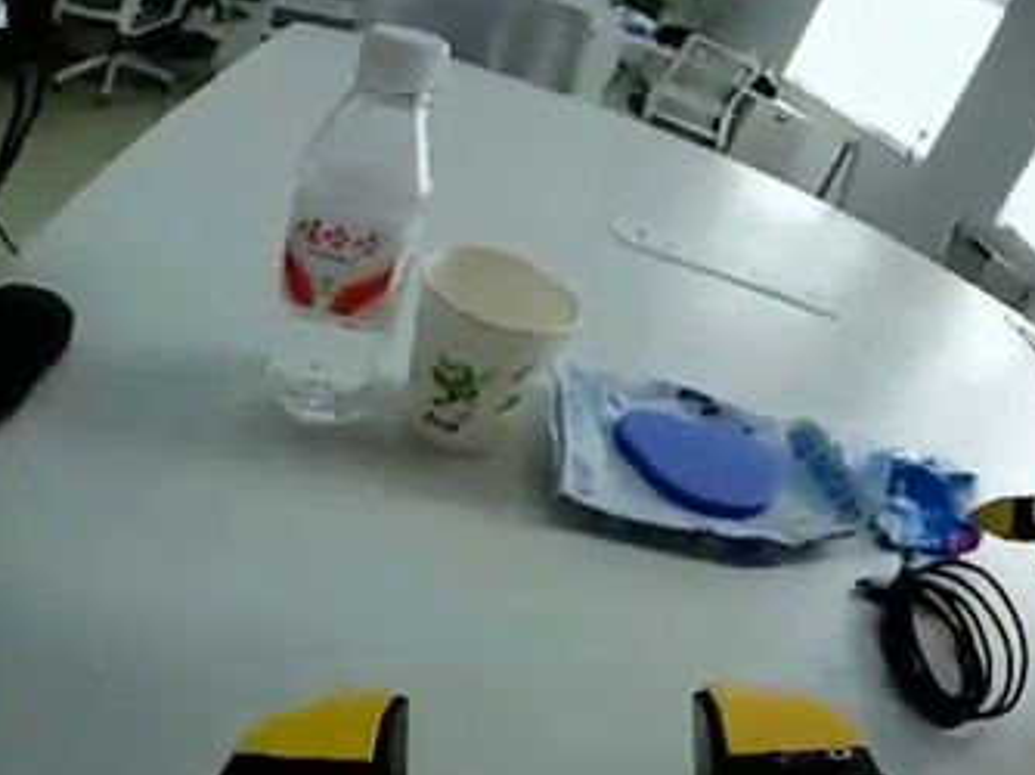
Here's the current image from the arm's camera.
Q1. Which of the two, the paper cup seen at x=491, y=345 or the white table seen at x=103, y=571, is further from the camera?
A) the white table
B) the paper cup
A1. B)

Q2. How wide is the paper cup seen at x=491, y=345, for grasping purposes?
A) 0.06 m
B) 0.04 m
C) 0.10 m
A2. A)

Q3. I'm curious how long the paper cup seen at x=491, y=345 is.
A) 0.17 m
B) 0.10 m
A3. B)

